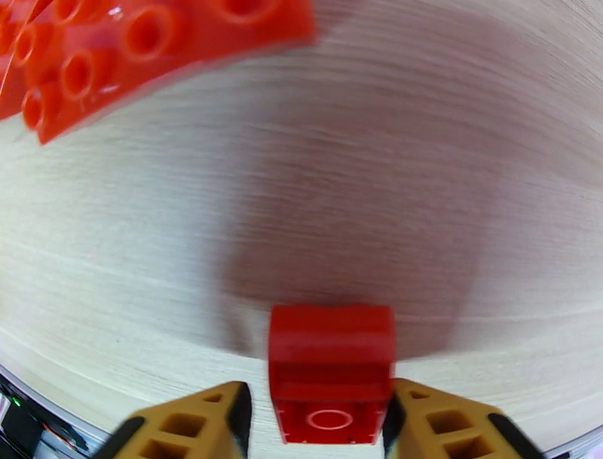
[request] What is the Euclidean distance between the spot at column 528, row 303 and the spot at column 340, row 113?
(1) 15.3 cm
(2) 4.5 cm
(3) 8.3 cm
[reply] (3) 8.3 cm
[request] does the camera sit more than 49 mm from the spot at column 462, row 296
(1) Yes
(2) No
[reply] (1) Yes
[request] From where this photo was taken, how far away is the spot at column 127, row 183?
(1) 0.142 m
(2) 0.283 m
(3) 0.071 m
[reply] (3) 0.071 m
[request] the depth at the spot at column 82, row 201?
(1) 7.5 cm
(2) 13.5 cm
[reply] (1) 7.5 cm
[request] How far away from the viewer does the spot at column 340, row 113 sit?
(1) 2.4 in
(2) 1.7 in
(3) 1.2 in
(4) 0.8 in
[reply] (1) 2.4 in
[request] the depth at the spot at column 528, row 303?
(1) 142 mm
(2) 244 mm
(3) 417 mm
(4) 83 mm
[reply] (4) 83 mm
